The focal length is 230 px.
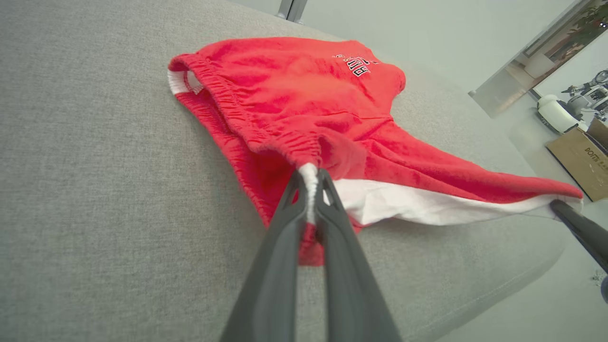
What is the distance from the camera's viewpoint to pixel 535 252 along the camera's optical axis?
333 mm

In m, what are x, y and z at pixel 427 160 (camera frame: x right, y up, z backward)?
(0.127, 0.004, -0.235)

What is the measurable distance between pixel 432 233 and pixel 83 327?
28.9 centimetres

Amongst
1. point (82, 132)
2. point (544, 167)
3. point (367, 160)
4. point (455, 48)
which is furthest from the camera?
point (544, 167)

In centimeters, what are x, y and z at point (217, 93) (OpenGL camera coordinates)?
(-6.8, 5.5, -18.1)

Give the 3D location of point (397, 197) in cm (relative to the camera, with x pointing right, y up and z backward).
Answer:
(8.1, -2.9, -20.1)

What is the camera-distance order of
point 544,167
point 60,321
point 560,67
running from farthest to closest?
point 560,67
point 544,167
point 60,321

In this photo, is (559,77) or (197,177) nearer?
(197,177)

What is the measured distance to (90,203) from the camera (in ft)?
0.449

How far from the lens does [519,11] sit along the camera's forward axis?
0.841 metres

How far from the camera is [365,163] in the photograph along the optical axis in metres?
0.207

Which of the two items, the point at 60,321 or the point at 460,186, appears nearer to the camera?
the point at 60,321

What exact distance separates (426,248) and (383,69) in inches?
9.91

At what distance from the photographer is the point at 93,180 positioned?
143 millimetres

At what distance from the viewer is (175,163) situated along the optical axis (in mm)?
170

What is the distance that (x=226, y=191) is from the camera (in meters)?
0.176

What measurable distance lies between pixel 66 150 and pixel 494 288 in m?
0.435

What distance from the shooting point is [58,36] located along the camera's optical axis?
0.606 feet

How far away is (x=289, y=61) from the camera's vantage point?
0.887 feet

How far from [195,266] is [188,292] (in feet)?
0.051

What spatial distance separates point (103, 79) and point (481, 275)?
1.411 ft

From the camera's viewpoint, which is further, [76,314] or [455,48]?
[455,48]

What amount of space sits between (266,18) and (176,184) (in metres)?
0.311
